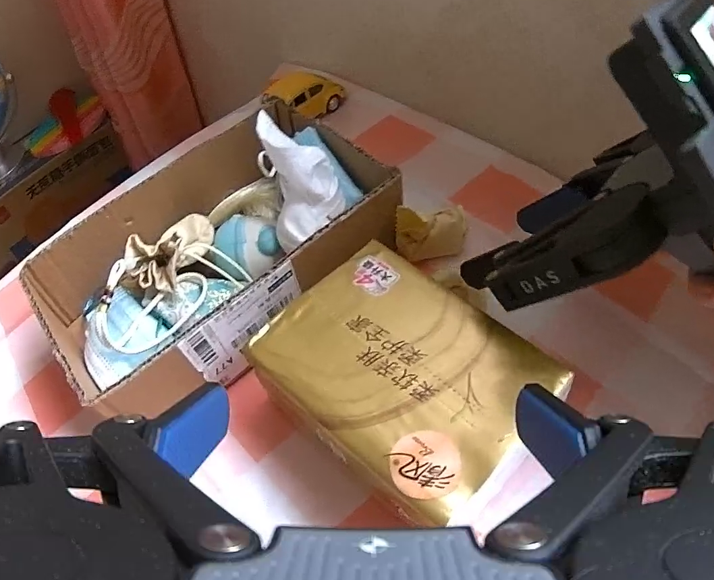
Find the distance between the point at <245, 93> and the camera. Reply in plain English.
Answer: 70.5 centimetres, roughly.
What's the depth to the point at <137, 339>? Reply in plain English.
Answer: Somewhere near 27.6 centimetres.
Which of the point at <339, 364> and the point at <248, 462> is the camera farther from? Reply in plain English.
Answer: The point at <248, 462>, by depth.
